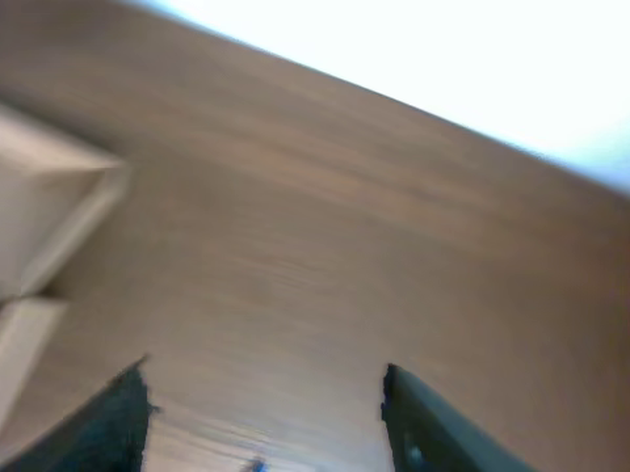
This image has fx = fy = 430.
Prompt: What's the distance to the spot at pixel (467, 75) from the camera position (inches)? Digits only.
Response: 18.3

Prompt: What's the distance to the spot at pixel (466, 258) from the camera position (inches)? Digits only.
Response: 19.7

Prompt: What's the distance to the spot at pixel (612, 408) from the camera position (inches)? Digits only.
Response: 20.2

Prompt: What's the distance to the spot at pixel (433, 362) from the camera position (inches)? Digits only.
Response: 18.3

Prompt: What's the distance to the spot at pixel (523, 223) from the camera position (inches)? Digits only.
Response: 21.0

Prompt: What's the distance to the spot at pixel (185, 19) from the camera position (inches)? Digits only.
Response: 18.2

